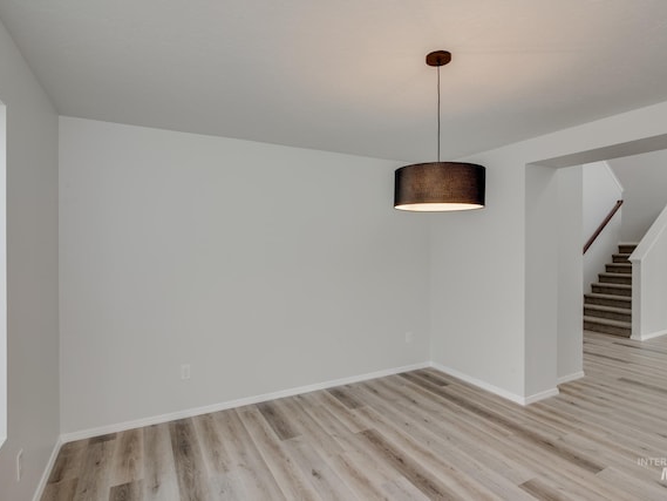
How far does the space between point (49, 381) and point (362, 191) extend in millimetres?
3033

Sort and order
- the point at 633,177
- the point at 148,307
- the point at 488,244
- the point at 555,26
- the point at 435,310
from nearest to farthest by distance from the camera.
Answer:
the point at 555,26
the point at 148,307
the point at 488,244
the point at 435,310
the point at 633,177

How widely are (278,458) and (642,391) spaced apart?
3.53 meters

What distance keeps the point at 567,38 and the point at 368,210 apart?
8.30 ft

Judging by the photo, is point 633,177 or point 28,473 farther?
point 633,177

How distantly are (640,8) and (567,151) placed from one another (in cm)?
163

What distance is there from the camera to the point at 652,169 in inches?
297

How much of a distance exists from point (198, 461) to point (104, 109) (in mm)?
2536

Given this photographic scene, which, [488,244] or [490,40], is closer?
[490,40]

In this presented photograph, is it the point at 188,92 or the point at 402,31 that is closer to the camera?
the point at 402,31

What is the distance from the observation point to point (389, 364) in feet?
14.0

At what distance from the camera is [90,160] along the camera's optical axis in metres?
2.97

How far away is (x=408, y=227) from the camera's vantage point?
14.3 ft

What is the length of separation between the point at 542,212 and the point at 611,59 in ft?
5.73

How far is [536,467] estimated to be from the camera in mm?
2420

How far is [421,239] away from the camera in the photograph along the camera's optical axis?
4.44m

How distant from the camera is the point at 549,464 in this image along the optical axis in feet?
8.04

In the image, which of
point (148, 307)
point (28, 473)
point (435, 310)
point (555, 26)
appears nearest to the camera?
point (555, 26)

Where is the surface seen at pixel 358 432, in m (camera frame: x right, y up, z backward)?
(0.20, -1.42, -2.96)

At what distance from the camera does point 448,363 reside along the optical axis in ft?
14.0

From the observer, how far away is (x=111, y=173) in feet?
9.95

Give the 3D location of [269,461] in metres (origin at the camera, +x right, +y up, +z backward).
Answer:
(-0.43, -1.43, -2.60)

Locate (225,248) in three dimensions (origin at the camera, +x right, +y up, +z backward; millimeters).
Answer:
(-950, 20, -3405)
